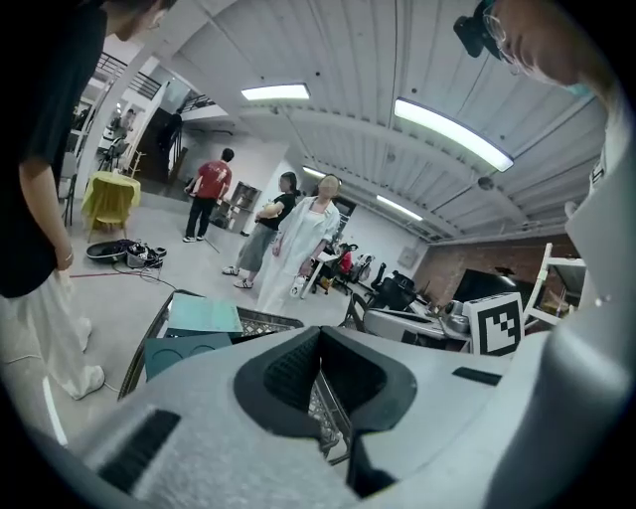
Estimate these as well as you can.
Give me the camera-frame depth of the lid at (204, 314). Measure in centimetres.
Somewhere near 43 centimetres.

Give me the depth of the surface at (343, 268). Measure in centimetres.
Somewhere near 375 centimetres.

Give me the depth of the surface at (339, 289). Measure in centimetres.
Somewhere near 363 centimetres.

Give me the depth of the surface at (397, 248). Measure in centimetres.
Somewhere near 447 centimetres.

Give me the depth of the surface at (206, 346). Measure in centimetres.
Somewhere near 31 centimetres.

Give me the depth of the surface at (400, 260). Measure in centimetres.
Somewhere near 446 centimetres.

